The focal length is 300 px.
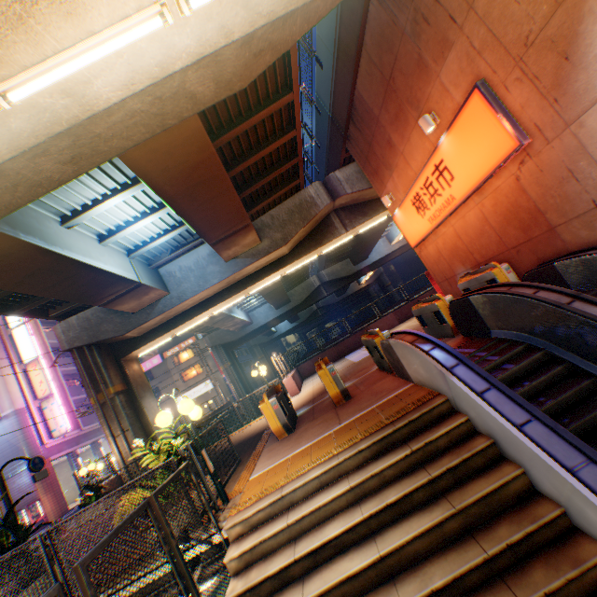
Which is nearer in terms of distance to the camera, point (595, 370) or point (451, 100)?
point (595, 370)

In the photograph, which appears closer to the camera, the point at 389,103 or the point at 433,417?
the point at 433,417

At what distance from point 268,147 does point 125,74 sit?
800 centimetres

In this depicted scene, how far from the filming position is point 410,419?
4.65 metres

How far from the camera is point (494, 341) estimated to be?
6.01 meters

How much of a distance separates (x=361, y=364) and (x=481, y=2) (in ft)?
35.4

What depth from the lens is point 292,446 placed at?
6.62m

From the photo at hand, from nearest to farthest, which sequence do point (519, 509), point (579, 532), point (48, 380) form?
point (579, 532) → point (519, 509) → point (48, 380)

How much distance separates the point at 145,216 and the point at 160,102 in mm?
6947

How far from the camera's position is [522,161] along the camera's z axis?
21.0ft

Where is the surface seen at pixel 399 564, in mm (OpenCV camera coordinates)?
(1164, 3062, 3432)

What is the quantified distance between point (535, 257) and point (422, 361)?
497 centimetres

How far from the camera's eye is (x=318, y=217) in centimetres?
1623

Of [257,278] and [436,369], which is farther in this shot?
[257,278]

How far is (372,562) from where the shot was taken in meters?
3.43

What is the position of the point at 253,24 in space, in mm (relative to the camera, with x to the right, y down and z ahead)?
(-667, -4038, 4402)

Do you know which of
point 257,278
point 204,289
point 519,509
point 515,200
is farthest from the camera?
point 257,278

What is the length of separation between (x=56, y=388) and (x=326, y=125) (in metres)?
32.3

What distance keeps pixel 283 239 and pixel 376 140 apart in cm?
642

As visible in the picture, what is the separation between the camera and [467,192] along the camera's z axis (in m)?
8.04

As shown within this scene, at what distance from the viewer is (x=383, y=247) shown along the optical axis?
1489 inches

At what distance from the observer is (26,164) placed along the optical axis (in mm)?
5160

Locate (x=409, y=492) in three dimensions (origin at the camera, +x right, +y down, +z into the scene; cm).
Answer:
(144, 252, 387)
